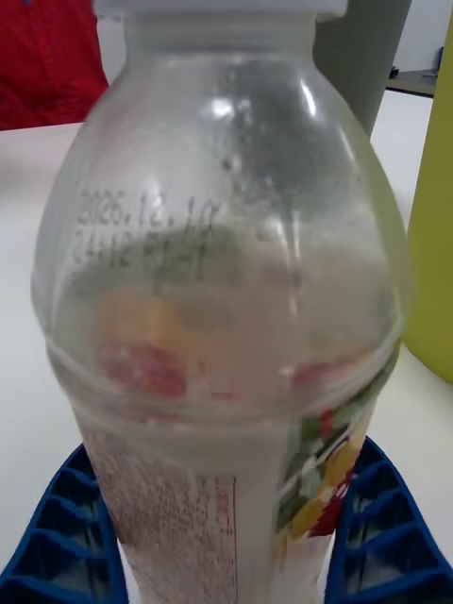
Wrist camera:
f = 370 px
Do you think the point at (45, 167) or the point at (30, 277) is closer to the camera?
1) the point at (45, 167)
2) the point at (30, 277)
2

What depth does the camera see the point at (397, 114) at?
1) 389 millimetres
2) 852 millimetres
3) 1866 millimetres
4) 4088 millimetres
2

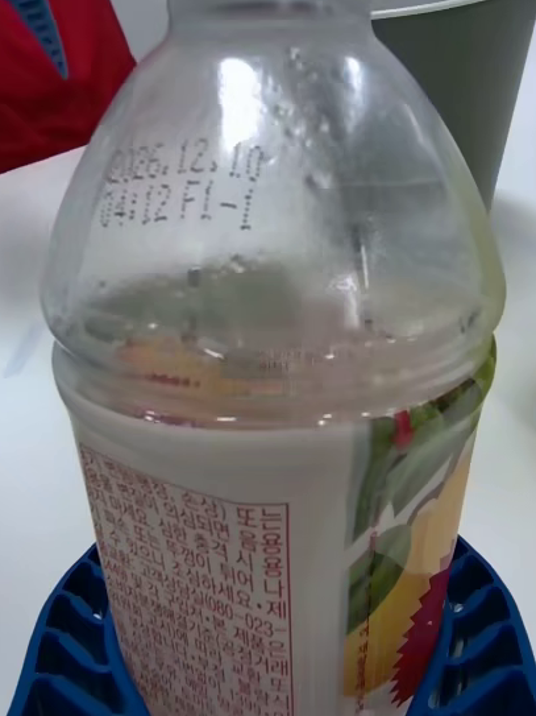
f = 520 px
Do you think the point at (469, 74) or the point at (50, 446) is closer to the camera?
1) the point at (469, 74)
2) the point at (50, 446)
1

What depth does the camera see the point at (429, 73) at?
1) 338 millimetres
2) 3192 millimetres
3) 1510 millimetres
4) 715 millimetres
1

